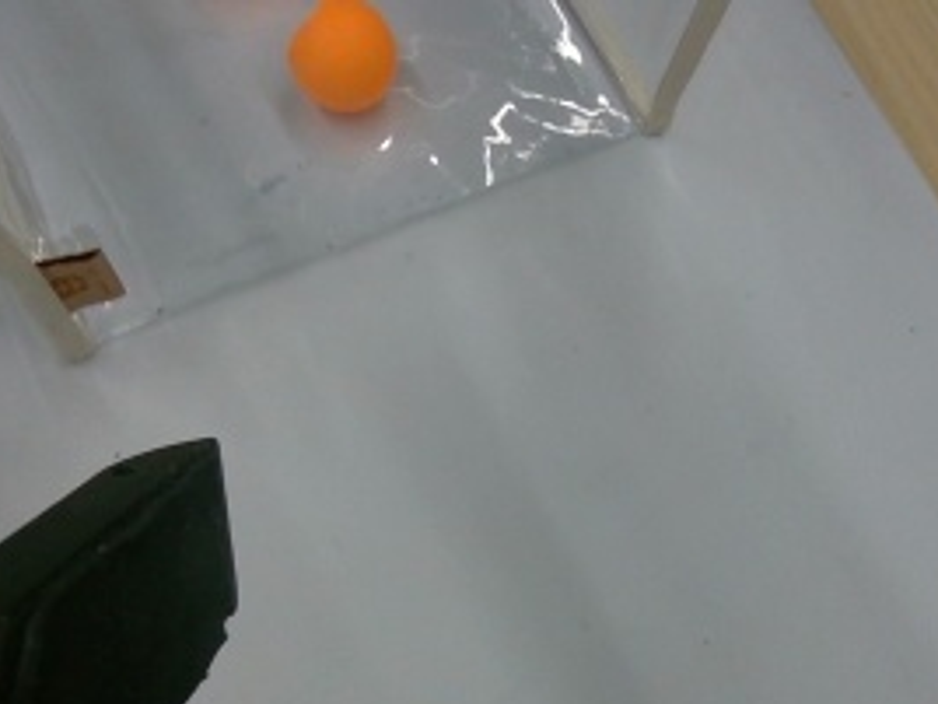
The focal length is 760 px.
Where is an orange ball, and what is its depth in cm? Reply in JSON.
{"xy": [341, 47], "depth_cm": 27.0}
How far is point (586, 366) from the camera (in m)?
0.29
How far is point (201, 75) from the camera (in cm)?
29.5
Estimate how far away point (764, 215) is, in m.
0.32
